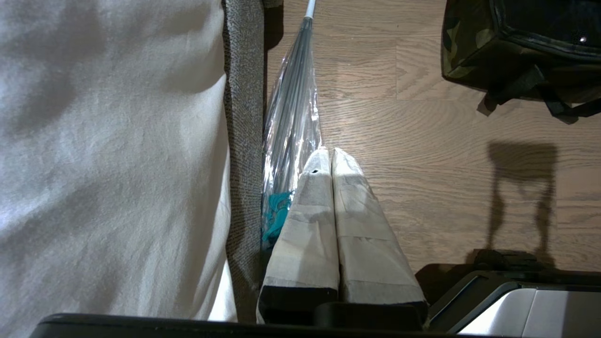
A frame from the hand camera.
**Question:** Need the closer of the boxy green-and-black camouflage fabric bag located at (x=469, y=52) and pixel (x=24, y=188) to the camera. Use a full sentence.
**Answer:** Checking the boxy green-and-black camouflage fabric bag located at (x=469, y=52) against pixel (x=24, y=188), the one with less depth is pixel (x=24, y=188).

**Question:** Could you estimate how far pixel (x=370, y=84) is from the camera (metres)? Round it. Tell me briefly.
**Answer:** Pixel (x=370, y=84) lies at roughly 0.61 m from the camera.

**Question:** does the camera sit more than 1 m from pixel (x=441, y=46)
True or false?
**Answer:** false

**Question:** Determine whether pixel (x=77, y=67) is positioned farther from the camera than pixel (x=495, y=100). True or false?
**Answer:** false

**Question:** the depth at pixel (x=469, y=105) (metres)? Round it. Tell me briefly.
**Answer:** The z-distance from the camera to pixel (x=469, y=105) is 0.60 m.

